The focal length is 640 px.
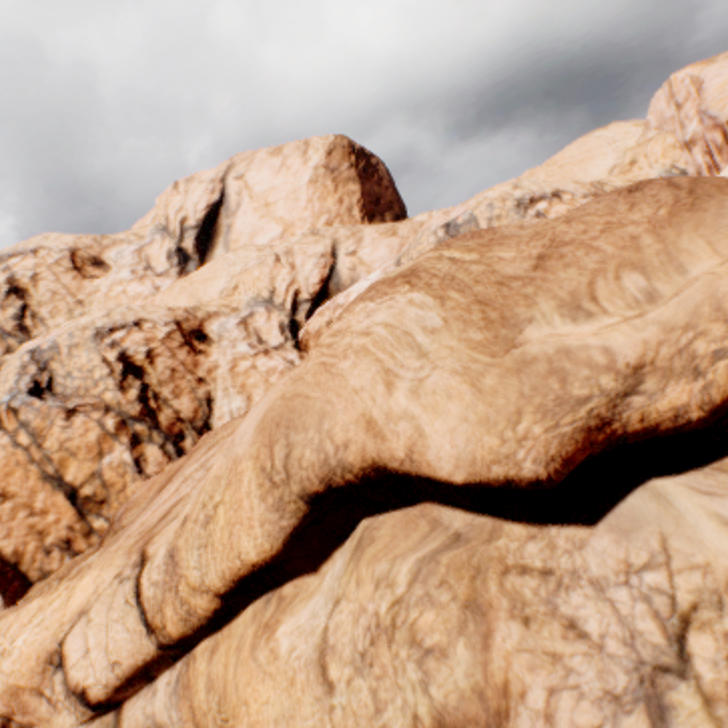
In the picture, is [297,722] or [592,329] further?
[297,722]

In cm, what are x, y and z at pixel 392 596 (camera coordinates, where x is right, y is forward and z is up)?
(36, 843, -302)

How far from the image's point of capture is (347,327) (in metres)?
9.72

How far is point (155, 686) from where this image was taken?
37.9 feet

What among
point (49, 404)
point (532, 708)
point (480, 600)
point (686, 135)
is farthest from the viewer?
point (686, 135)

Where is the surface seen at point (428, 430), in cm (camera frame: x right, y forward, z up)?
(83, 832, -85)

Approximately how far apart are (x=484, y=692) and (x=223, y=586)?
4.22 m

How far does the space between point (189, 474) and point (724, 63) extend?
45300 millimetres

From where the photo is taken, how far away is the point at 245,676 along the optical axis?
31.0 ft

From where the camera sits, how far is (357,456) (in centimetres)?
881

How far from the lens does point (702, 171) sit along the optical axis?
150 feet

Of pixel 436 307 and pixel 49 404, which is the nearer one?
pixel 436 307

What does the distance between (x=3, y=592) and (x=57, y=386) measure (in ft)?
40.8

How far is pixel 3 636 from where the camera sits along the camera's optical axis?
12.6 metres

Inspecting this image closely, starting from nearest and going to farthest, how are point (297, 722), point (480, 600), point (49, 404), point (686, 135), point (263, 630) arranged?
point (480, 600) < point (297, 722) < point (263, 630) < point (49, 404) < point (686, 135)

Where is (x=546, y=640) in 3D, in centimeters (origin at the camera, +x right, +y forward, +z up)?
(218, 776, -331)

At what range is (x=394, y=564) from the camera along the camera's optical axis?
8.67 meters

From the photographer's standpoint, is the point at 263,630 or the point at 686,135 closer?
the point at 263,630

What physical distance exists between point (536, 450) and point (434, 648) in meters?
2.78

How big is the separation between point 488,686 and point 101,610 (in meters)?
7.52

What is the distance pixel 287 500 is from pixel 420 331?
3049 mm

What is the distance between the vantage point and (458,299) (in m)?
9.04

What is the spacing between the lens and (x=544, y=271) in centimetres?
892
